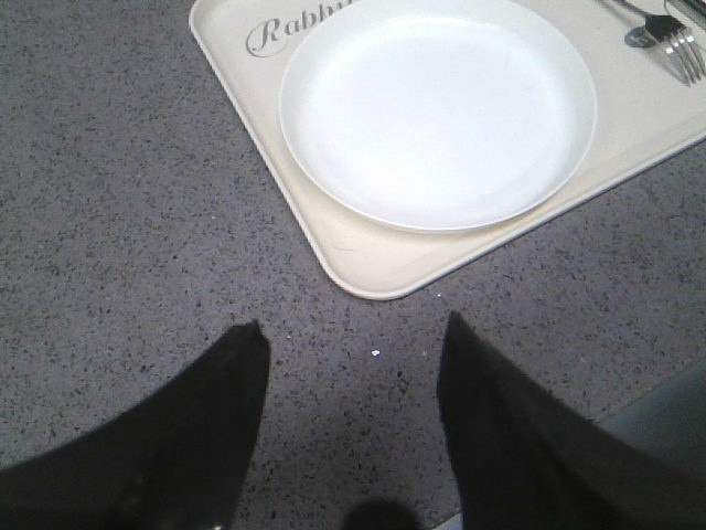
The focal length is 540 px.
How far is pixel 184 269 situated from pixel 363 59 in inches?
7.11

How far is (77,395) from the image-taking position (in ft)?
0.88

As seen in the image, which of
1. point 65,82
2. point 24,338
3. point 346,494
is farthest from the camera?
point 65,82

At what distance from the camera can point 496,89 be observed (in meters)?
0.34

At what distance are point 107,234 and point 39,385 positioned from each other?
3.42 inches

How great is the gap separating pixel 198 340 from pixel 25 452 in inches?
3.62

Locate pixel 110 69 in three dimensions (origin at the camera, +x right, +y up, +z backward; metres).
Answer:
(-0.167, 0.118, -0.374)

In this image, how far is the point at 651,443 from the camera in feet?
0.80

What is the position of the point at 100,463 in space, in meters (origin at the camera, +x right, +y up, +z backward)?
(-0.032, -0.028, -0.068)

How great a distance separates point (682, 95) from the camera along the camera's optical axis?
0.33 metres

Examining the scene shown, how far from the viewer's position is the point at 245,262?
29.8 centimetres

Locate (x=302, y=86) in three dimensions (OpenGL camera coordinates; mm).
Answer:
(-32, 97, -342)

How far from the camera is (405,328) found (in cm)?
27.5

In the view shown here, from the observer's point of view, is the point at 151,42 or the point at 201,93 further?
the point at 151,42

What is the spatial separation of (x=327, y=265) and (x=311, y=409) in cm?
7.2

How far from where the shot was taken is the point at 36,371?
0.906 ft

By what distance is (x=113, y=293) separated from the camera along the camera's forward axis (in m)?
0.29

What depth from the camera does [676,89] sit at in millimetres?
335

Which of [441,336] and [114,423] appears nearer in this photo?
[114,423]

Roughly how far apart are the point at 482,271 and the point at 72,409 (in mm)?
217

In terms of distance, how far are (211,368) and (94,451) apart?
0.090 feet

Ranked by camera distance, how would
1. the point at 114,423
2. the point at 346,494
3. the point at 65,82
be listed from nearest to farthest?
1. the point at 114,423
2. the point at 346,494
3. the point at 65,82

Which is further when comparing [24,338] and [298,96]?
[298,96]
